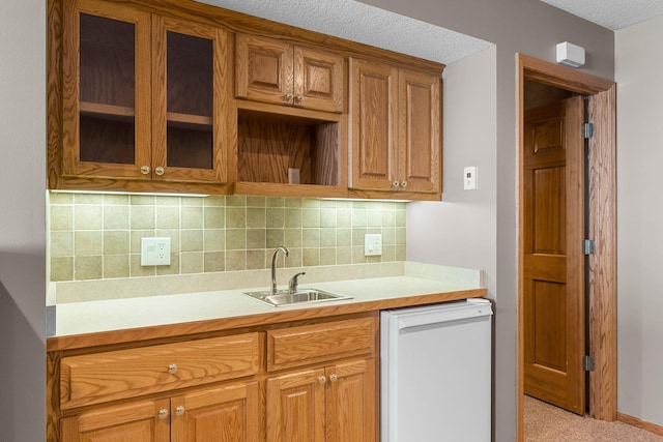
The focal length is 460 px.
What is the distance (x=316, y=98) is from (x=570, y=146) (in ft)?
5.93

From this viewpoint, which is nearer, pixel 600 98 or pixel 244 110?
pixel 244 110

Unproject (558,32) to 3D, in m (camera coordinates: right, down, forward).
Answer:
(1.25, -1.03, 2.50)

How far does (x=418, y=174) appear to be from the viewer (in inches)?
96.4

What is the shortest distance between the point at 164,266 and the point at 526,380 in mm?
2650

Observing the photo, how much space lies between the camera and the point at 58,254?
6.07 feet

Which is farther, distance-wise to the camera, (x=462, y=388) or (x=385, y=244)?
(x=385, y=244)

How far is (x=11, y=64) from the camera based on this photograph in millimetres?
1320

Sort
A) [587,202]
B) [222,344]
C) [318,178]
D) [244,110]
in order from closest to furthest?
[222,344]
[244,110]
[318,178]
[587,202]

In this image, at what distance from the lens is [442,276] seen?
253 centimetres

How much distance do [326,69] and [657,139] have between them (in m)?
1.92

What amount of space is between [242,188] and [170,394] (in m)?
0.84

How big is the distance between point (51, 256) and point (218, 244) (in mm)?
684

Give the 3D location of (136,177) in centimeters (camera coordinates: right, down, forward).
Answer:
(-74, -17, 174)

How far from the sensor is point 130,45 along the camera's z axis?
1.72 metres

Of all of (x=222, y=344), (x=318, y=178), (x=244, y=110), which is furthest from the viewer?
(x=318, y=178)

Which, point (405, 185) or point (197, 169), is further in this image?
point (405, 185)

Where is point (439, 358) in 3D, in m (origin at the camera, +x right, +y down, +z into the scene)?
(0.48, 0.62, 2.04)

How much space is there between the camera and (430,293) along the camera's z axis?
2.14 metres

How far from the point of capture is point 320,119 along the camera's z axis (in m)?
2.19

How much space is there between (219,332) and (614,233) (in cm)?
242

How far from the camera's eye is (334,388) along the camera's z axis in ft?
6.13

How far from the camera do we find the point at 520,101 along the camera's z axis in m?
2.35
